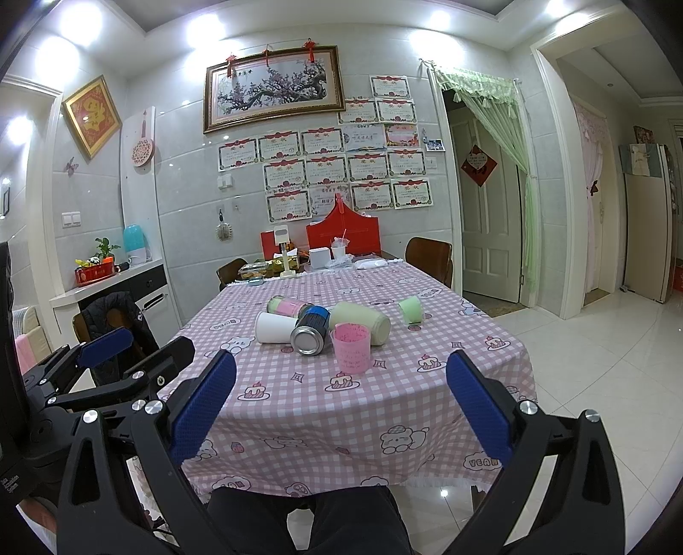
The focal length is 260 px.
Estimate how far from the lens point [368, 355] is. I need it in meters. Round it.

Roughly 0.42 m.

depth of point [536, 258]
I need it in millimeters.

Roughly 1888 mm.

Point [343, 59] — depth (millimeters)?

Roughly 1397 mm.

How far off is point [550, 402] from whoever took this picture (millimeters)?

Roughly 935 mm.

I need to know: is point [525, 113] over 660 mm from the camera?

Yep.

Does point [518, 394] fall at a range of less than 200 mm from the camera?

Nope.

